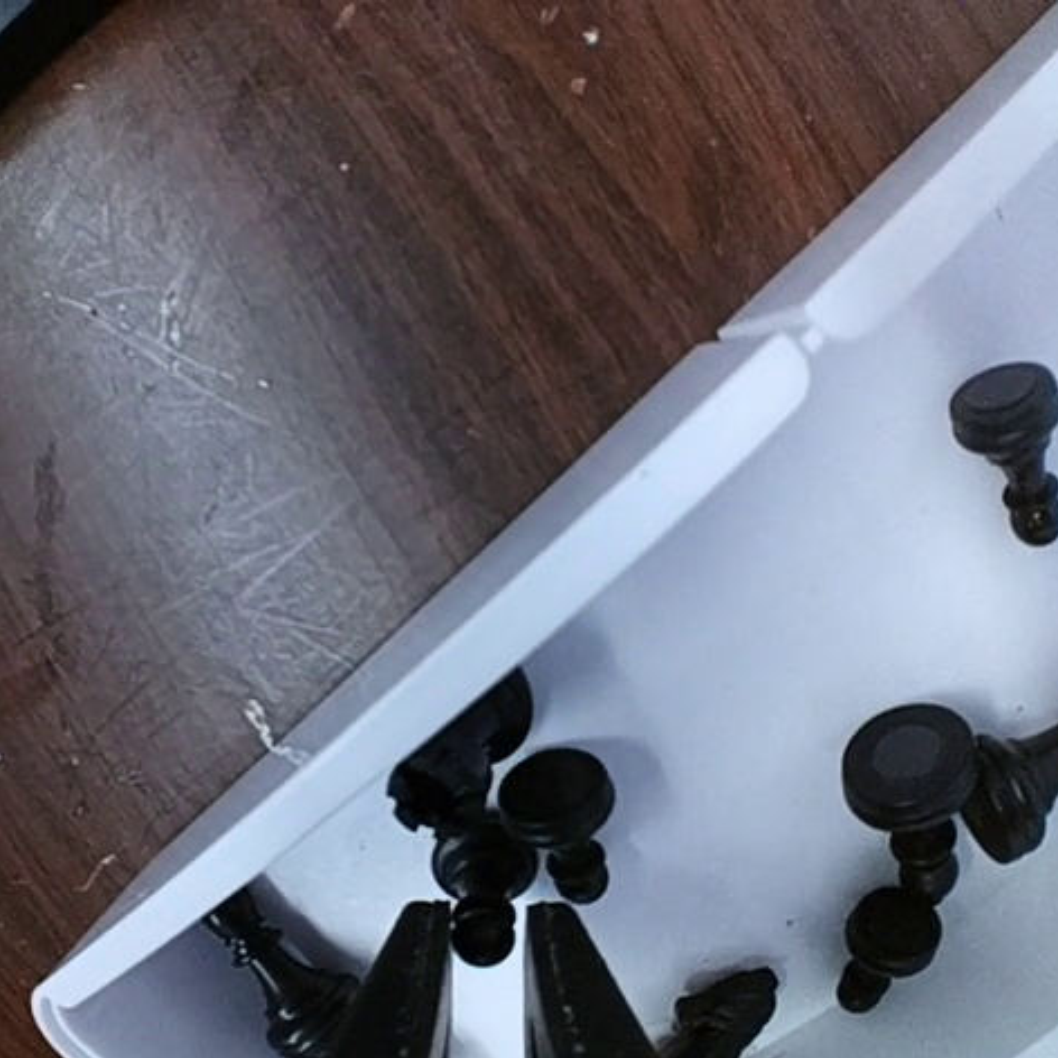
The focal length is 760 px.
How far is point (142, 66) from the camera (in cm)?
9.5
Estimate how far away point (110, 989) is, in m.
0.10
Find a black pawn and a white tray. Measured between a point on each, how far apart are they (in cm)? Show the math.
Black pawn: at (557, 796), depth ≈ 9.3 cm
White tray: at (855, 581), depth ≈ 9.3 cm
Gap in the image plane ≈ 4.9 cm
Depth gap = 9.3 - 9.3 = 0.0 cm
Distance = √(gap in the image plane² + depth gap²) = √(4.9² + 0.0²) = 4.9 cm
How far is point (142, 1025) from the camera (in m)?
0.10
